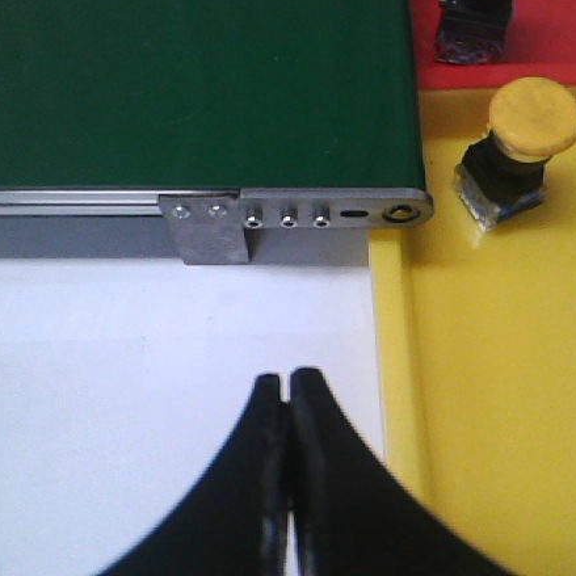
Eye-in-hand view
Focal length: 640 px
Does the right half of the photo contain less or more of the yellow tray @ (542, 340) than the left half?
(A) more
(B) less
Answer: (A)
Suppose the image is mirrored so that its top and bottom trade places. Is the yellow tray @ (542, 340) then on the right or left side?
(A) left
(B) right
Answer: (B)
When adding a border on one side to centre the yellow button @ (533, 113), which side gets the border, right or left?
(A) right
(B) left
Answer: (A)
